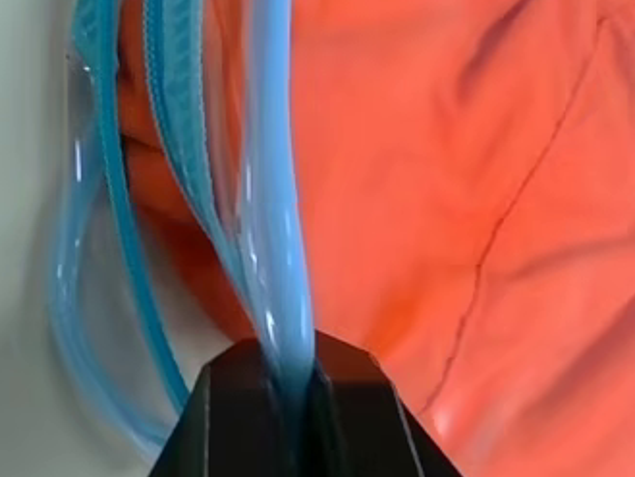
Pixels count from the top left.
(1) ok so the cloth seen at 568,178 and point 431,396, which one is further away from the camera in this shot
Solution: the cloth seen at 568,178
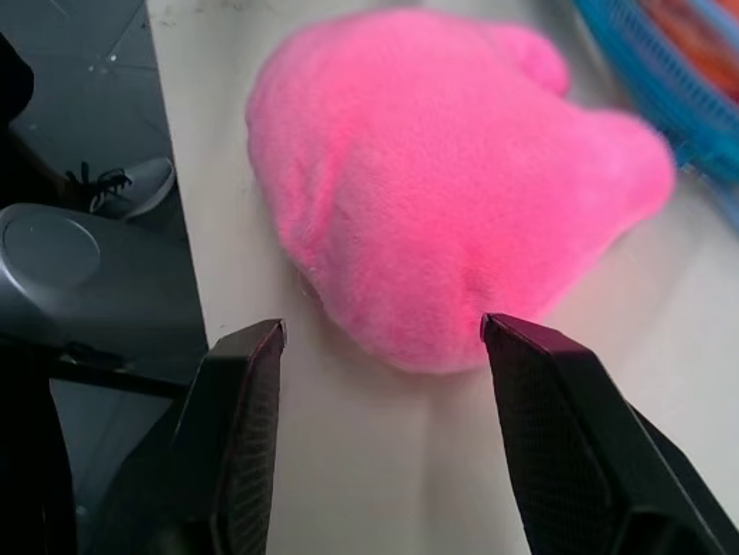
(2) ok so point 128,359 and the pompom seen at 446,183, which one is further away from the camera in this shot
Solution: point 128,359
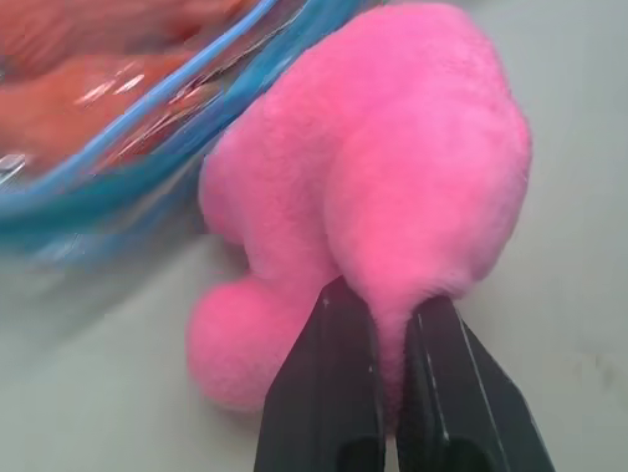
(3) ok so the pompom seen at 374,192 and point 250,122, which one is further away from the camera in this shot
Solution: point 250,122
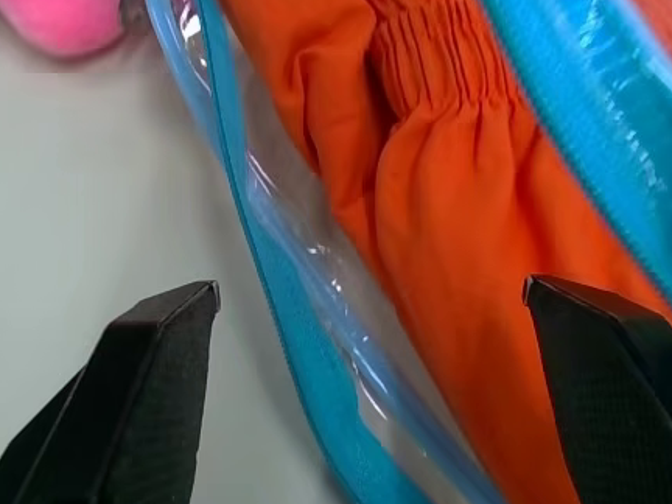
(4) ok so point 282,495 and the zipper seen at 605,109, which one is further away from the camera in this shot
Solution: point 282,495
